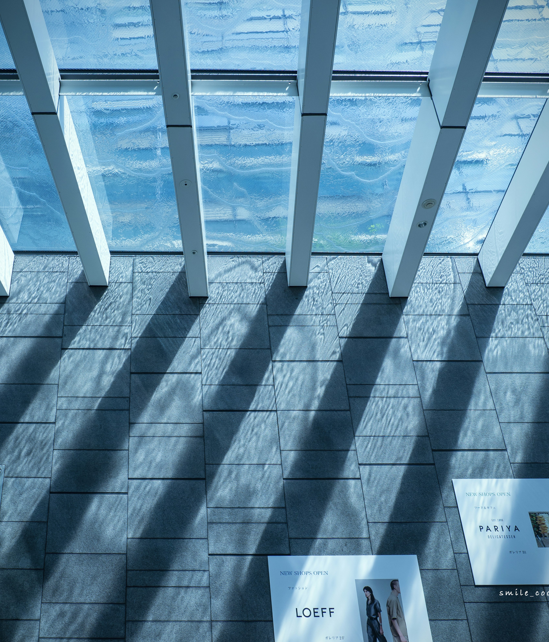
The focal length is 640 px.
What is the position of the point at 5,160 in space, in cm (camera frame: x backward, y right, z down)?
(-686, -290, -173)

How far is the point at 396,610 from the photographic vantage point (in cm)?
614

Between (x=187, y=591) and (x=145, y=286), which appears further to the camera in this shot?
(x=145, y=286)

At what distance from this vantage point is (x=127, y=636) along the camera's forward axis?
5.91m

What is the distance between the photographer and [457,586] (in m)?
6.31

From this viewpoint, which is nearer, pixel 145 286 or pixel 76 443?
pixel 76 443

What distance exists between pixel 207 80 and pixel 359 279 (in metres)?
3.37

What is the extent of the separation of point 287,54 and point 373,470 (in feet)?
14.1

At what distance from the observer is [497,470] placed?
22.9 ft

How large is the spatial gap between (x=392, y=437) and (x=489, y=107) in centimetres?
362

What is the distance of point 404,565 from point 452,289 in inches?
142

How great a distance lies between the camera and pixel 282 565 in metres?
6.27

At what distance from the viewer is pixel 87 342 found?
7627mm

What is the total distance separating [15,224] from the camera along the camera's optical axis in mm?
7760

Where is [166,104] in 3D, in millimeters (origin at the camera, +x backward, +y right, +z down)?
(-5792, -976, -1962)

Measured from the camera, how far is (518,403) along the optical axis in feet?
24.4

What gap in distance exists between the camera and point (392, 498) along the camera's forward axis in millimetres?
6735

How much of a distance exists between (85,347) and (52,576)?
2597 mm

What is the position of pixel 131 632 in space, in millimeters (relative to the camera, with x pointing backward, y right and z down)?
(-5927, -1345, 2933)

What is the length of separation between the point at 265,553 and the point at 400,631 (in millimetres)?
1478
